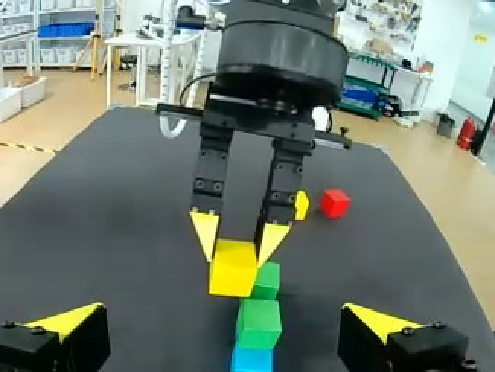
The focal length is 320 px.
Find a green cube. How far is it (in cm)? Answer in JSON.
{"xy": [258, 325], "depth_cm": 22.7}
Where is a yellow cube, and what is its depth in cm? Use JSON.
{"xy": [233, 267], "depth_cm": 22.2}
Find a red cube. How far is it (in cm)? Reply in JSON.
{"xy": [335, 203], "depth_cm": 45.5}
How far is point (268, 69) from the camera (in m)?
0.136
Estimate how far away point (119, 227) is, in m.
0.381
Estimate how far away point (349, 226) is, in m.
0.455
